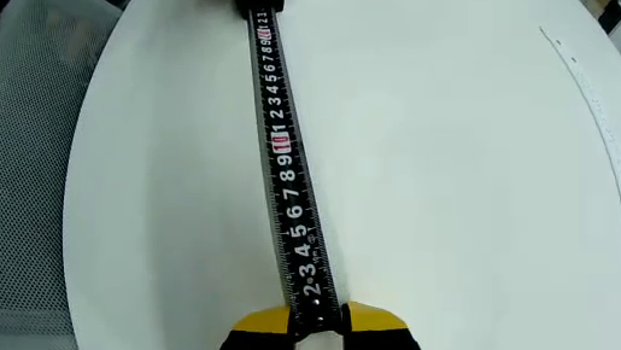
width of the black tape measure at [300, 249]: 2.4 cm
